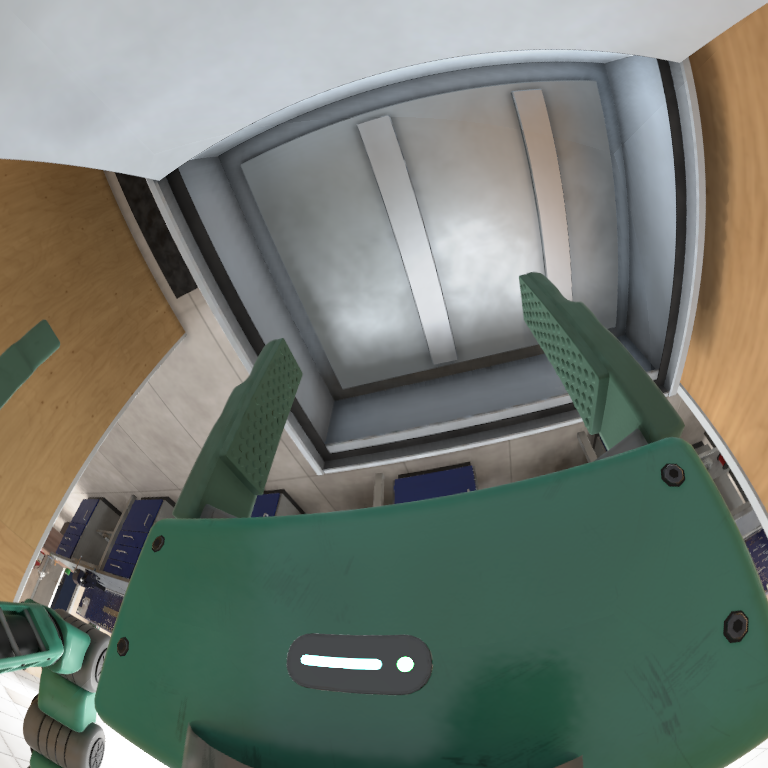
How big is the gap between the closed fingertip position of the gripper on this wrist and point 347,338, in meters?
0.299

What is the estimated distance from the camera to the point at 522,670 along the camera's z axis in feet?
0.084

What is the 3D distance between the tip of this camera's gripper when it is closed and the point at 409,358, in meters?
0.309

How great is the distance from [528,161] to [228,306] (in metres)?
0.339

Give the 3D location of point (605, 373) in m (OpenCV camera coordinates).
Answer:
(0.055, -0.003, 0.072)

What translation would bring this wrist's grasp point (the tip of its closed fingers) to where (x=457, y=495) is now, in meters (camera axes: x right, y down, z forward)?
(0.003, 0.041, -0.095)

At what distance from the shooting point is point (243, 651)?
35mm

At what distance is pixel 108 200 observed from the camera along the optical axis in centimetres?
93.6

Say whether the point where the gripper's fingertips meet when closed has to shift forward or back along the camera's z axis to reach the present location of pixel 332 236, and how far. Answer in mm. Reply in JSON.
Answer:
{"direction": "forward", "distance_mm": 209}

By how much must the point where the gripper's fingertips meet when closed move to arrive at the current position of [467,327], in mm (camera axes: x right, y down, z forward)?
(98, -47, 275)

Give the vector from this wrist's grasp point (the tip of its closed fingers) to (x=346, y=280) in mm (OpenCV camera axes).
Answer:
(-52, -97, 242)

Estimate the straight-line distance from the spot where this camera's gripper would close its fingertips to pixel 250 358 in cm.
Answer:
21.4

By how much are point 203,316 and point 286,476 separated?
1126 mm

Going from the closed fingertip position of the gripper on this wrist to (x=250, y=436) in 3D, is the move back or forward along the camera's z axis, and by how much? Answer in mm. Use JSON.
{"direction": "back", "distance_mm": 35}

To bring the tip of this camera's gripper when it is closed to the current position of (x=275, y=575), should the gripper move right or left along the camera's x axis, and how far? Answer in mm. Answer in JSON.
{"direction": "left", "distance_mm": 25}

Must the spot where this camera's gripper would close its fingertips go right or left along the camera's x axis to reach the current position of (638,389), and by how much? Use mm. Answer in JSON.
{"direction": "right", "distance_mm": 51}

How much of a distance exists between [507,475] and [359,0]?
2149mm

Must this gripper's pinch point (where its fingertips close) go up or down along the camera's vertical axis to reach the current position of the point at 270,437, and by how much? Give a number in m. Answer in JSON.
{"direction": "down", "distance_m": 0.044}

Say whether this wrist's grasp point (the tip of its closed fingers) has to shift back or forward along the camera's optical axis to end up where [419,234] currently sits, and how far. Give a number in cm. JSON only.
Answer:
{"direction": "forward", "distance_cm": 19.9}

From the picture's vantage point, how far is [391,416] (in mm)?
450
